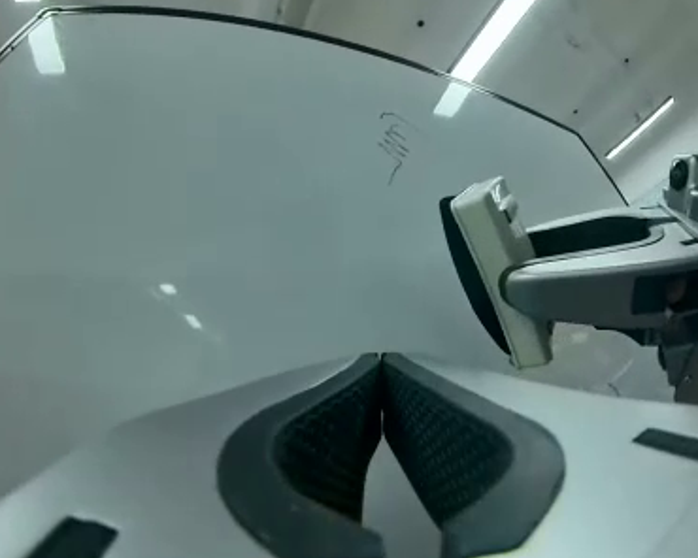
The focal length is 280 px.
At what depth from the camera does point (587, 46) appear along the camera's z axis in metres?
1.880

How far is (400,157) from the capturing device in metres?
0.281

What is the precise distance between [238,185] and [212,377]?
0.137m

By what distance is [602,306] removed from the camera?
10.0cm

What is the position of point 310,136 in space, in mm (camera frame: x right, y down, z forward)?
(-39, -135, 248)

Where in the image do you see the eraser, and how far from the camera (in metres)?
(480, 270), 0.145 metres

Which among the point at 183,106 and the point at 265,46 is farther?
the point at 265,46

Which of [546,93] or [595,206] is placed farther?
[546,93]

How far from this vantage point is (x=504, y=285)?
0.136 metres

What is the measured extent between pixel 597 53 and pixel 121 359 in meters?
4.422

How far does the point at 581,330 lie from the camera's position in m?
0.281

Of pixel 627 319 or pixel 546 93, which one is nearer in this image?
pixel 627 319

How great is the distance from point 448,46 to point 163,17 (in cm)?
265.6

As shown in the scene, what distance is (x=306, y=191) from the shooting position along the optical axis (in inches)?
8.87

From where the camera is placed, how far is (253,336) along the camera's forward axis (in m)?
0.175

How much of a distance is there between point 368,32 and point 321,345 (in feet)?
8.192

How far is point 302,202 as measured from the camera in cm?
22.1

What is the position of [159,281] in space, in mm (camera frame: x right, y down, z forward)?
(-118, 6, 164)
